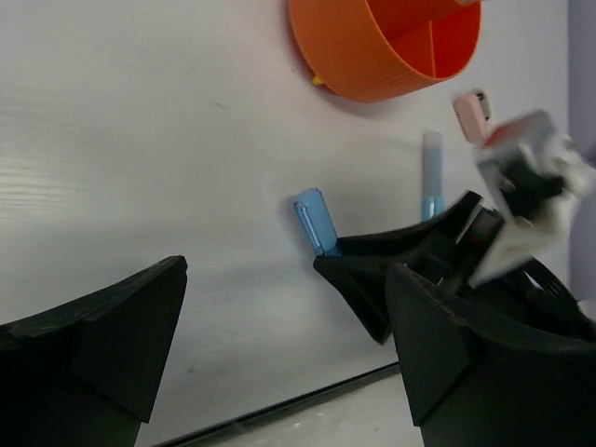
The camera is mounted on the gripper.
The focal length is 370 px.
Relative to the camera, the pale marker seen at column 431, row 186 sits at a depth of 40 cm.
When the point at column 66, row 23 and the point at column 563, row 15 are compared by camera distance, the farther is the point at column 563, row 15.
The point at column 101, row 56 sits 23 cm from the camera.
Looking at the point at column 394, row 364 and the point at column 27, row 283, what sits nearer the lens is the point at column 27, row 283.
